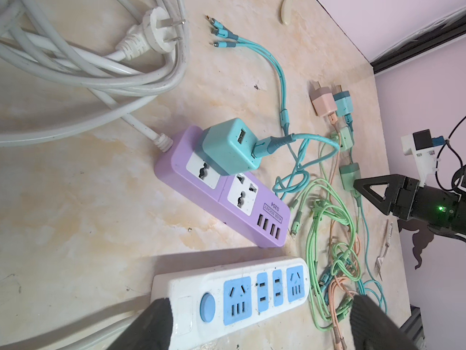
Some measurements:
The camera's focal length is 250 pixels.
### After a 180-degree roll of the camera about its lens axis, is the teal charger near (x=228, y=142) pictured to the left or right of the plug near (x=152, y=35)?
left

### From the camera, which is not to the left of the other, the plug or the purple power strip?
the purple power strip

